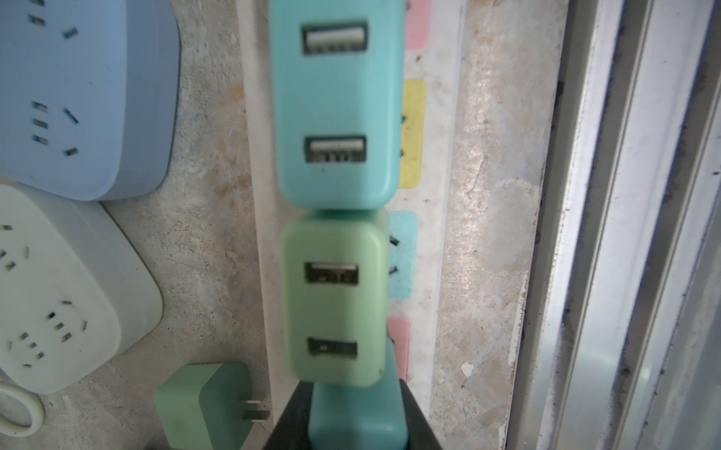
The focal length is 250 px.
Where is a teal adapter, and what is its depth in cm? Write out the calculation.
Location: (336, 42)
Endpoints: (273, 104), (401, 104)
Span in the image = 401 - 273 = 128 px
Real span ~ 2.5 cm
Depth = focal length * real span / span in the image = 250 * 2.5 / 128 = 4.9 cm
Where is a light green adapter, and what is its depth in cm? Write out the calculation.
Location: (334, 244)
Endpoints: (282, 297), (387, 297)
Span in the image = 387 - 282 = 105 px
Real span ~ 2.5 cm
Depth = focal length * real span / span in the image = 250 * 2.5 / 105 = 6.0 cm
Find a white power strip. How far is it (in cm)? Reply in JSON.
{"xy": [81, 302], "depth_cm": 12.6}
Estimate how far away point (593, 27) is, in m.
0.099
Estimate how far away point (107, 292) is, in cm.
12.6
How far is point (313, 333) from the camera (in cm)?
6.1
